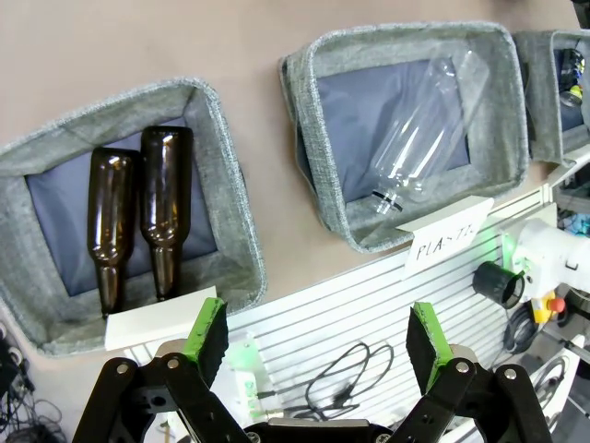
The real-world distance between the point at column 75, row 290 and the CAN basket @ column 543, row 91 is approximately 27.7 inches.
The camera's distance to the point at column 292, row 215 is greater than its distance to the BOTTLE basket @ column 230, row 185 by 4.5 inches.
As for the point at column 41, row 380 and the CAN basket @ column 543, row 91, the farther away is the point at column 41, row 380.
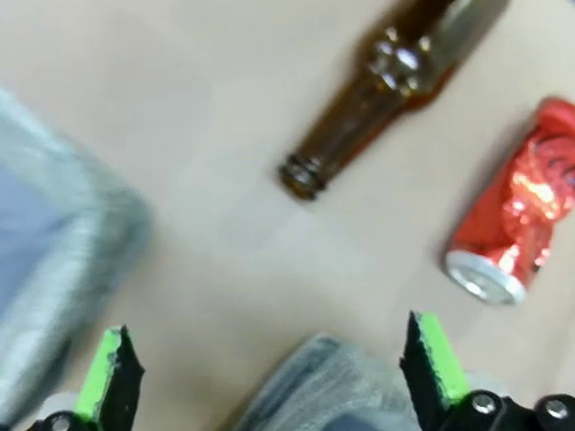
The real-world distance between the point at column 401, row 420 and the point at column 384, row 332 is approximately 2.1 inches.
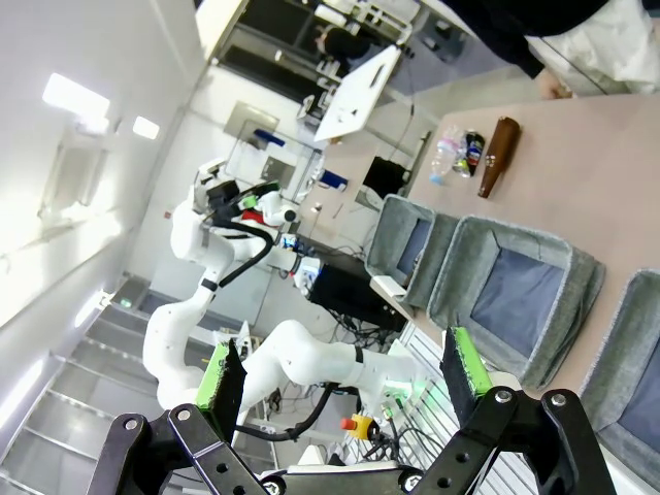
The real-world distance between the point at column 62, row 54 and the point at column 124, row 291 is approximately 145.0 inches.
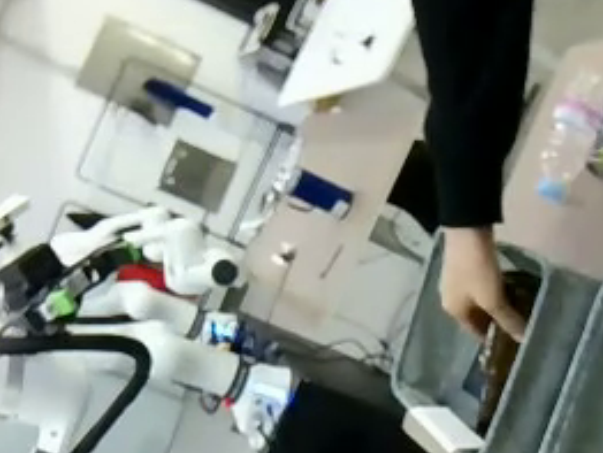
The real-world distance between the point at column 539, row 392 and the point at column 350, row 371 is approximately 56.7 inches.
